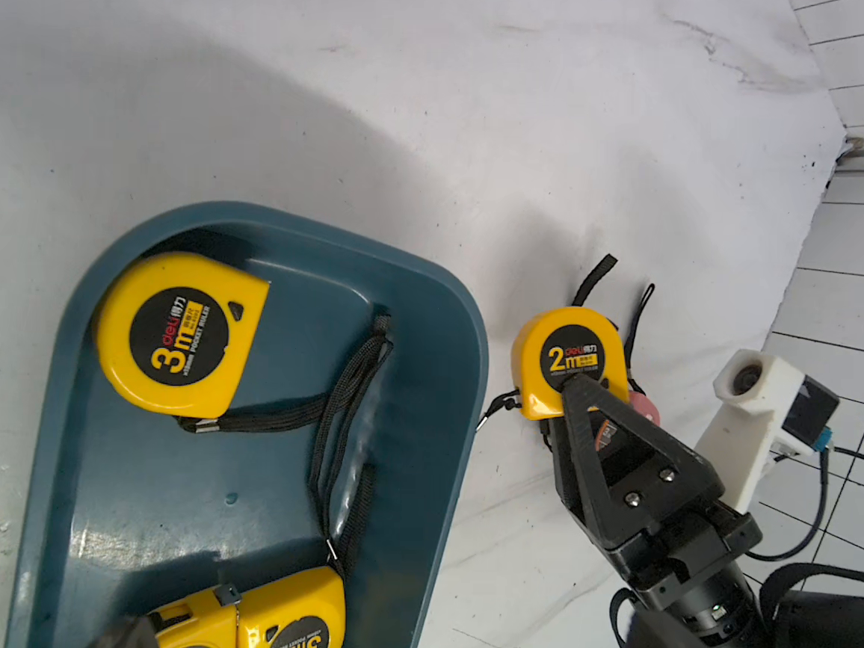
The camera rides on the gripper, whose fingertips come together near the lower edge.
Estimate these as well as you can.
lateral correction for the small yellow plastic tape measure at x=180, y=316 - Left.
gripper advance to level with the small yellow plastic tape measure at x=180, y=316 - 10.2 centimetres.
